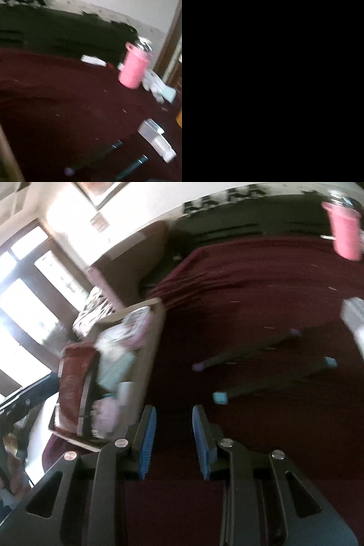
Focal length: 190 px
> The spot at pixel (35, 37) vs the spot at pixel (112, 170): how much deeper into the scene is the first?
roughly 1080 millimeters
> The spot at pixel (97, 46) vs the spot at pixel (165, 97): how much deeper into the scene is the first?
roughly 888 millimeters
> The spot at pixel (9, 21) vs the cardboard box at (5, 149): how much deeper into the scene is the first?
roughly 1066 millimeters
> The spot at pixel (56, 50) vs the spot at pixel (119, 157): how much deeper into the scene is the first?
roughly 1125 millimeters
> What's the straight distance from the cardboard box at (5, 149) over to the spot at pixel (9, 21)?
roughly 1316 millimeters
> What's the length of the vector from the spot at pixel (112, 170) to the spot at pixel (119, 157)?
roughly 39 millimeters
